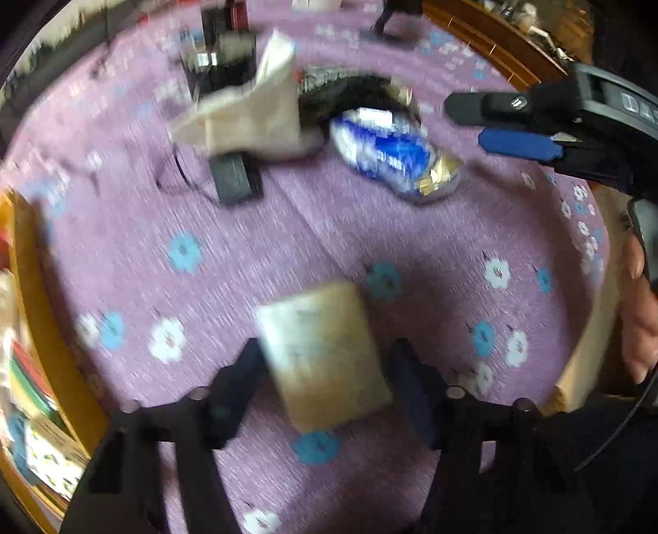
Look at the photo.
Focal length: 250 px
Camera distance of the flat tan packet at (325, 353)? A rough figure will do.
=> approximately 11 centimeters
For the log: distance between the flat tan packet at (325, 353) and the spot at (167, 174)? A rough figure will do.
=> approximately 16 centimeters
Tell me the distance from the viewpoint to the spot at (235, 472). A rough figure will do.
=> approximately 10 centimeters
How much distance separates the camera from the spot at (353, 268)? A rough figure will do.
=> approximately 14 centimeters
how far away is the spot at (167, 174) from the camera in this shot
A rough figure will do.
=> approximately 14 centimeters
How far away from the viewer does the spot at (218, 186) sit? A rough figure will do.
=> approximately 13 centimeters
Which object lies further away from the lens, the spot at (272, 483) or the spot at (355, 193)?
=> the spot at (355, 193)
